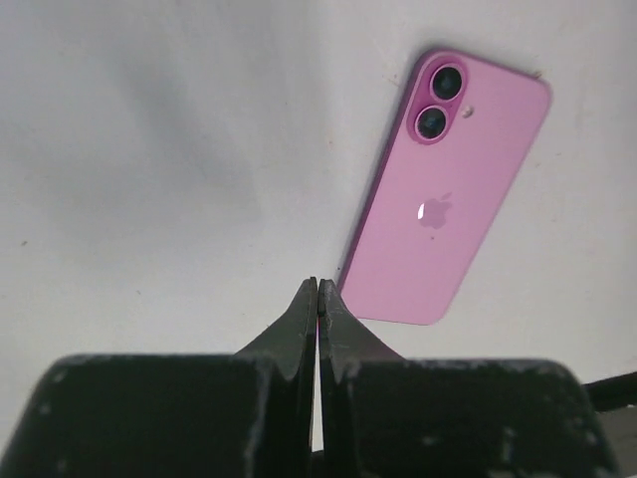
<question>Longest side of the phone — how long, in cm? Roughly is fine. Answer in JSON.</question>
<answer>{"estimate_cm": 14}</answer>
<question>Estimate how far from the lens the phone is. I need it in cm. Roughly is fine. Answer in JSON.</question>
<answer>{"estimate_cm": 18}</answer>
